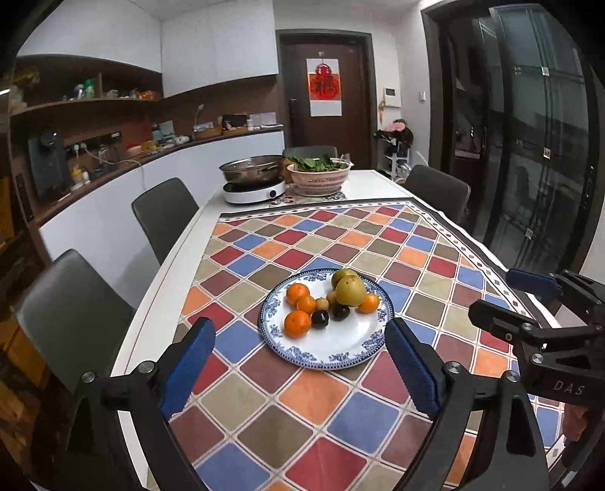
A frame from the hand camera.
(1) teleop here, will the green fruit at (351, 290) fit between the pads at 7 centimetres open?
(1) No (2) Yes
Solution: 2
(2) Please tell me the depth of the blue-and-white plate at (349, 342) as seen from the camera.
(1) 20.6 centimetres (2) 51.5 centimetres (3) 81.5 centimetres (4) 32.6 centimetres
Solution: 4
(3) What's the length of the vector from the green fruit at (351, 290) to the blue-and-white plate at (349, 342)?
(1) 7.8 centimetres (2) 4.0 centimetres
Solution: 1
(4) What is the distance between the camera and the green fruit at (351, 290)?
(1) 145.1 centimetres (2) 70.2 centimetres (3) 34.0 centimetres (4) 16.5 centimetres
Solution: 3
